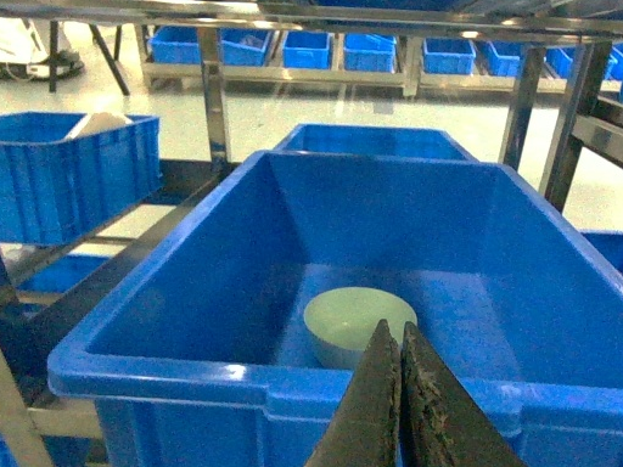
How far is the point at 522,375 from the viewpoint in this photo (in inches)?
19.96

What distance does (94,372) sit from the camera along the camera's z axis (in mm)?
254

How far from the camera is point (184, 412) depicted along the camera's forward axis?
26.2 centimetres

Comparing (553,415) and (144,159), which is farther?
(144,159)

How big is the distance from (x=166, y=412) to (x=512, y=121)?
3.154ft

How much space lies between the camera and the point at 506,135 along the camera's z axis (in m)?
1.032

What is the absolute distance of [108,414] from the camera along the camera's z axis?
0.897ft

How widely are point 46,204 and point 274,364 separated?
48.1 centimetres

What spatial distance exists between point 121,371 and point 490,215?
1.806 ft

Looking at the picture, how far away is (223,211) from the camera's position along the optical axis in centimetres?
49.5

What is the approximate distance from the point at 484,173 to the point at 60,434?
579mm

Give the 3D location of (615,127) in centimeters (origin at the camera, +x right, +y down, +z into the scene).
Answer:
(55.8, -19.6, 84.5)

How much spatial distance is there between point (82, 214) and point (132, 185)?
0.174 metres

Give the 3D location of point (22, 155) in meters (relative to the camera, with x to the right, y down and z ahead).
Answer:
(-0.425, -0.117, 0.752)

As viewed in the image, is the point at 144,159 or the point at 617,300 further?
the point at 144,159

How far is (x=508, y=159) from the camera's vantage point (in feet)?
3.426

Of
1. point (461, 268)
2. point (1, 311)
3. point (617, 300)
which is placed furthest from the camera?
point (461, 268)

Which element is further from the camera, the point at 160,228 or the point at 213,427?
the point at 160,228

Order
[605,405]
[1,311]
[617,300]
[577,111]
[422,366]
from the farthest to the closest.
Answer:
1. [577,111]
2. [1,311]
3. [617,300]
4. [605,405]
5. [422,366]

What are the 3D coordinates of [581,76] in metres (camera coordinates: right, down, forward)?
(0.537, -0.315, 0.921)

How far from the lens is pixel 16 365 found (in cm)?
46.1

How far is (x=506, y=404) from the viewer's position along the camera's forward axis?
23.0 centimetres

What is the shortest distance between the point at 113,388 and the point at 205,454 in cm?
6.5
